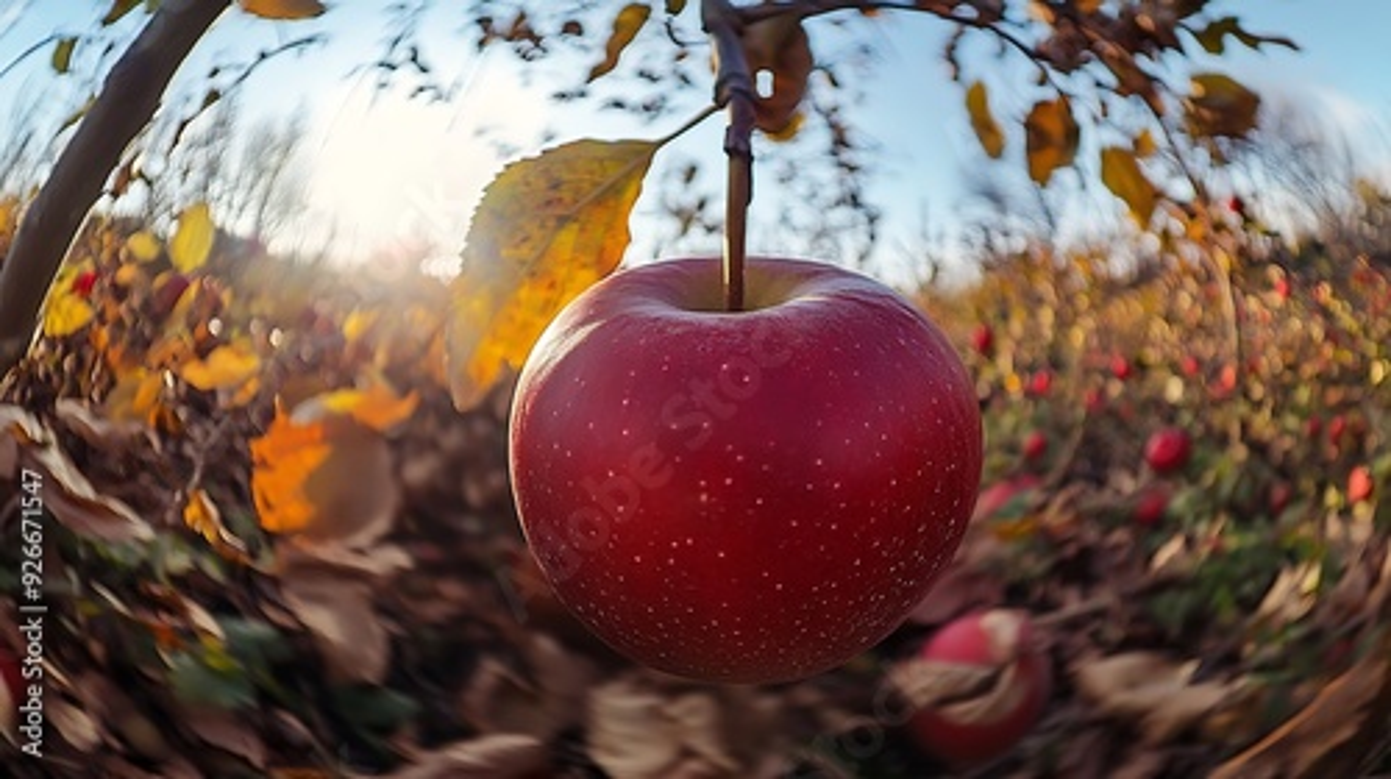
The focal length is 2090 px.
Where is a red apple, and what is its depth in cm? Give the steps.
Position in the image: (744, 466)
Edges: (510, 460), (977, 466)
Apparent size = √((977 - 510)² + (466 - 460)²) = 467 px
True size ≈ 8.0 cm
Depth = focal length · true size / apparent size = 2090 · 8.0 / 467 = 35.8 cm
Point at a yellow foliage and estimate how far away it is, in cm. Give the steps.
Position in the image: (538, 251)
Edges: (452, 388), (616, 143)
Apparent size = √((616 - 452)² + (388 - 143)²) = 295 px
True size ≈ 5.2 cm
Depth = focal length · true size / apparent size = 2090 · 5.2 / 295 = 36.8 cm
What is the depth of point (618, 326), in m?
0.359
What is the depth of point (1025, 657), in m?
0.528
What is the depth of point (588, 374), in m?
0.357
